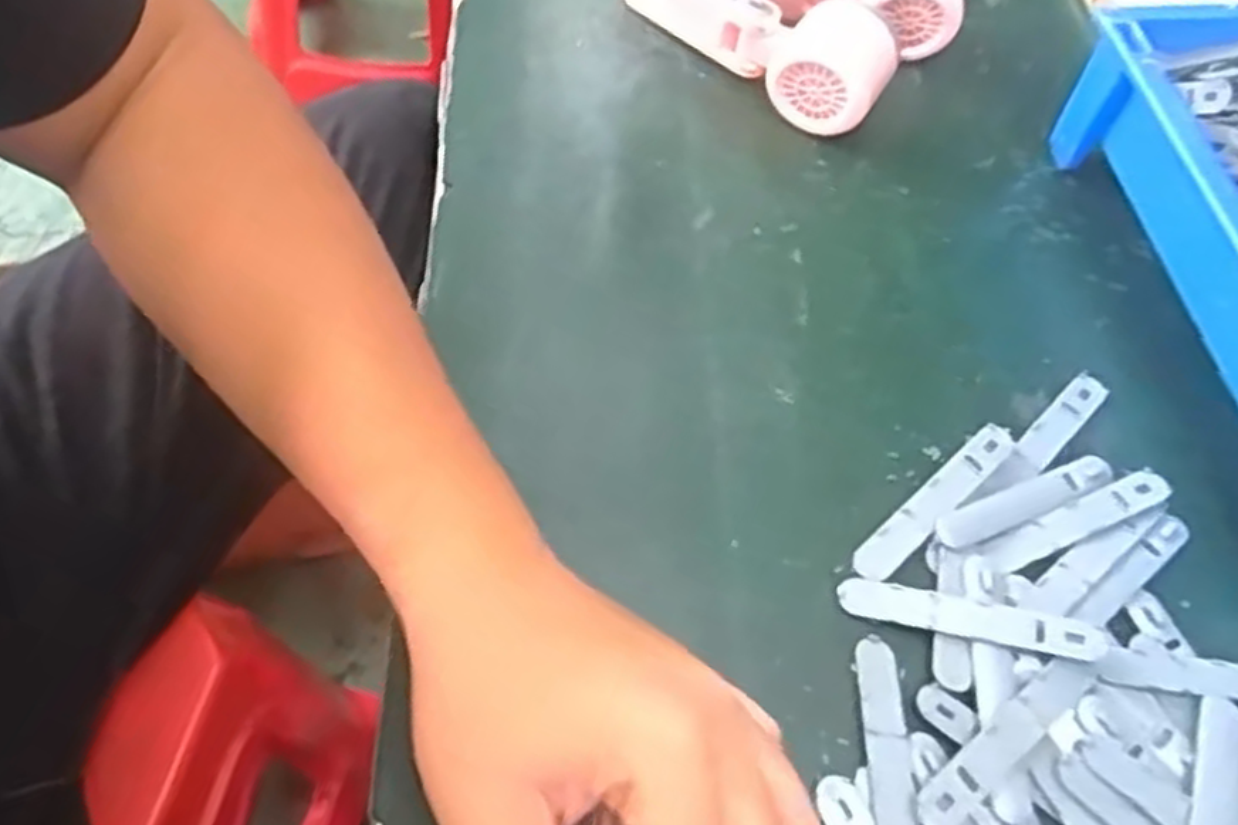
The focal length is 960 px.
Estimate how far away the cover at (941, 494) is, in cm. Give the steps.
Edge pixels: (857, 577), (1008, 430)
Physical size ~ 8.8 cm
Size in the image = sqrt((1008 - 857)**2 + (577 - 430)**2) = 211 px
Depth = focal length * physical size / size in the image = 960 * 8.8 / 211 = 40.0 cm
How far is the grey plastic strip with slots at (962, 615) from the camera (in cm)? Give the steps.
Edge pixels: (838, 592), (1120, 648)
Physical size ~ 11.1 cm
Size in the image = sqrt((1120 - 838)**2 + (648 - 592)**2) = 288 px
Depth = focal length * physical size / size in the image = 960 * 11.1 / 288 = 37.0 cm
